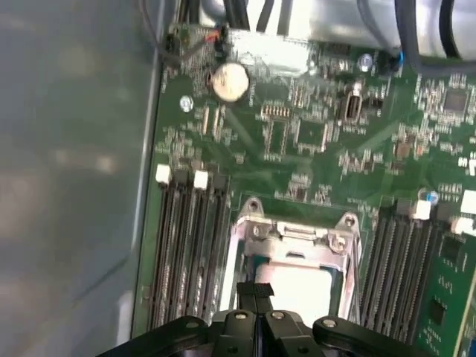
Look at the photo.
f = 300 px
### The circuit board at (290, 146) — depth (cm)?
16.9 cm.

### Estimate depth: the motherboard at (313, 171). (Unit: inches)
6.7 in.

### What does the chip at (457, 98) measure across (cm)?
1.1 cm.

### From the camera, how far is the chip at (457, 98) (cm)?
16.1 cm.

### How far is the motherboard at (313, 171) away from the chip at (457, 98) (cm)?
8.8 cm.

